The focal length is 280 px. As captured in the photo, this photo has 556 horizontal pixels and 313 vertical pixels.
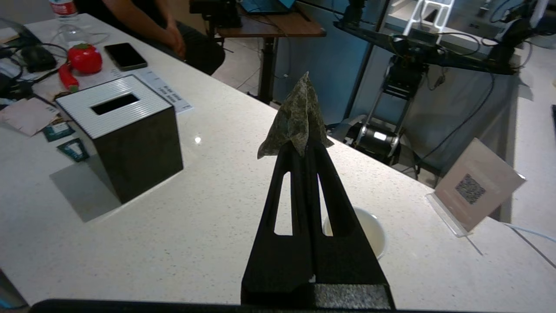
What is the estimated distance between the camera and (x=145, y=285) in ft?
1.339

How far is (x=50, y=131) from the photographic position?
0.602m

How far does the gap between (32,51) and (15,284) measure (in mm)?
699

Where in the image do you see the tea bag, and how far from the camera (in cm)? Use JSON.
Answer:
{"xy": [296, 116], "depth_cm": 12.2}

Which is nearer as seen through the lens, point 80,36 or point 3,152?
point 3,152

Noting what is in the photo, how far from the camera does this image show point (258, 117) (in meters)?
0.725

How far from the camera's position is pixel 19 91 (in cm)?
67.0

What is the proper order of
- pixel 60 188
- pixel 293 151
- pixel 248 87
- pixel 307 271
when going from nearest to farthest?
1. pixel 307 271
2. pixel 293 151
3. pixel 60 188
4. pixel 248 87

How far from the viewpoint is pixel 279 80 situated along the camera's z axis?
1897 mm

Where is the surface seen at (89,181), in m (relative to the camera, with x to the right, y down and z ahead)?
(-0.366, 0.046, 0.528)

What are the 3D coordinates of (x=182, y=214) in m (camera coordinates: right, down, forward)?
(-0.177, 0.104, 0.501)

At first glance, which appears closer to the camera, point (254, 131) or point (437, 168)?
point (254, 131)

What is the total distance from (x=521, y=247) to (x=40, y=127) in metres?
1.001

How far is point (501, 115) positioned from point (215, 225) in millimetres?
1340

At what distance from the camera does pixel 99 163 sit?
440 mm

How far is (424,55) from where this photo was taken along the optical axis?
3.530ft

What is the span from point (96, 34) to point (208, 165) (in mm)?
737

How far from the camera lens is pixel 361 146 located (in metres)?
1.382
